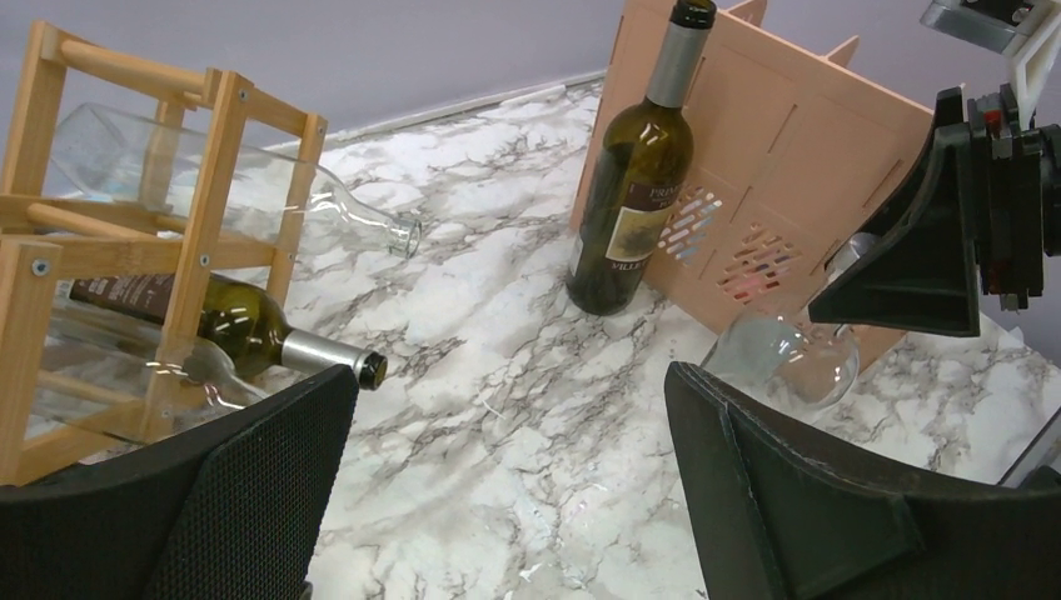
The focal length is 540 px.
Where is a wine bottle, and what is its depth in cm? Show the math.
Pixel: (646, 153)
Endpoints: (603, 141), (687, 169)
Span in pixels = √((687 − 603)² + (169 − 141)²) = 89 px
Real span ≈ 7.0 cm
Depth = focal length × real span ÷ span in pixels = 540 × 7.0 ÷ 89 = 42.5 cm
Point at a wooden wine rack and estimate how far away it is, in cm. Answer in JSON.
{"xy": [115, 246], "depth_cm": 27.9}
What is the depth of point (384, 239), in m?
0.384
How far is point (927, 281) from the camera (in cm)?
27.7
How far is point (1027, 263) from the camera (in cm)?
24.3
